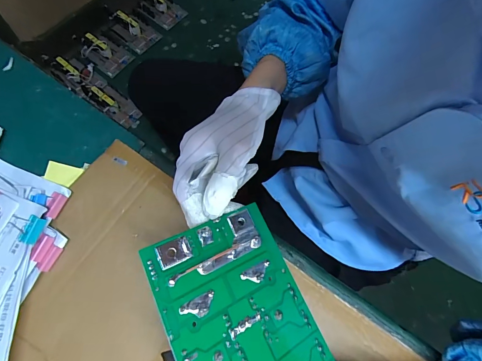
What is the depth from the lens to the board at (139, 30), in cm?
103.5
